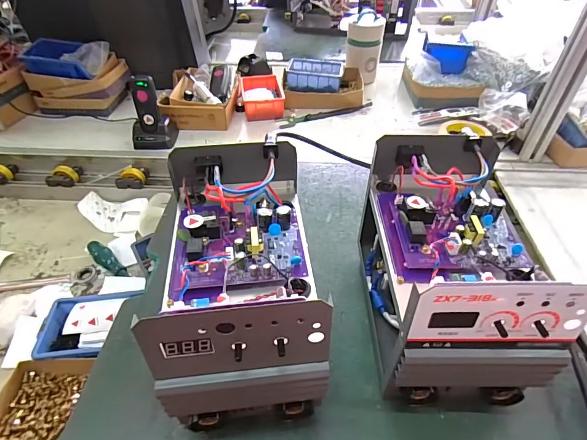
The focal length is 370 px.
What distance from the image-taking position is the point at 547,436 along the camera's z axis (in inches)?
15.39

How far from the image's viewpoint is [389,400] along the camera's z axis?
412mm

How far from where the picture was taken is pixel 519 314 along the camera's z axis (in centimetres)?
30.4

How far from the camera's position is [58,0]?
0.842m

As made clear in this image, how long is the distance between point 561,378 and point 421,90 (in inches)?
26.27

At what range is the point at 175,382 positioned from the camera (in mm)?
314

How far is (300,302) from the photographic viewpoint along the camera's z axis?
0.943 ft

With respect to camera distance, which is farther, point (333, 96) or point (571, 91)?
point (333, 96)

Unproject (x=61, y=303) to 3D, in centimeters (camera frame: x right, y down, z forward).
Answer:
(-35.2, 12.7, 55.8)

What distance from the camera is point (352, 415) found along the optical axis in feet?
1.316

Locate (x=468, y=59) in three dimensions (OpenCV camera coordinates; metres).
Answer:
(0.422, -0.387, 0.885)

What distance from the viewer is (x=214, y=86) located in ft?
2.961

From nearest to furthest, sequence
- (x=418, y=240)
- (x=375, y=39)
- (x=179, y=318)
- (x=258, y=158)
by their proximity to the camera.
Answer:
(x=179, y=318) < (x=418, y=240) < (x=258, y=158) < (x=375, y=39)

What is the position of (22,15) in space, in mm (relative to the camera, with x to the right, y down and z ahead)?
(-633, -478, 857)

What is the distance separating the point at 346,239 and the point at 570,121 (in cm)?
51.7

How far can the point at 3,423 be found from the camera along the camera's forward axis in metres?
0.455

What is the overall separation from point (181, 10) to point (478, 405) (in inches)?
38.00

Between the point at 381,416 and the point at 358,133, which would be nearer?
the point at 381,416

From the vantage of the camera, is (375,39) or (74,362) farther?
(375,39)

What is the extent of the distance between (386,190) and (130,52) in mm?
815

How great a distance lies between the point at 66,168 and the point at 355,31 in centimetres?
75.7

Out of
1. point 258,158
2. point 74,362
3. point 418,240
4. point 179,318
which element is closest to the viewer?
point 179,318

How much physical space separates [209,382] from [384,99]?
823 mm
